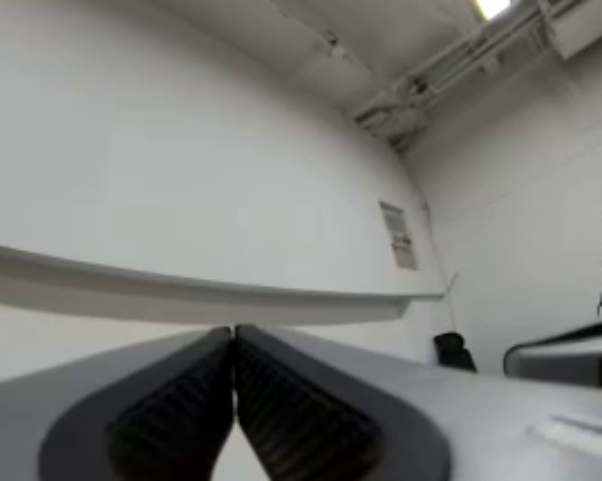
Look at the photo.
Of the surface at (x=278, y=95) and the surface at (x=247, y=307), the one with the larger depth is the surface at (x=278, y=95).
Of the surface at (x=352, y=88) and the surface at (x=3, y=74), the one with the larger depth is the surface at (x=352, y=88).
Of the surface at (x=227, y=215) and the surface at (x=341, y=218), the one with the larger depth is the surface at (x=341, y=218).
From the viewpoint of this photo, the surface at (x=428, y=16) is 7.3ft away.
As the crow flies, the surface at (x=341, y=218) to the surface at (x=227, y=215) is 3.0ft.
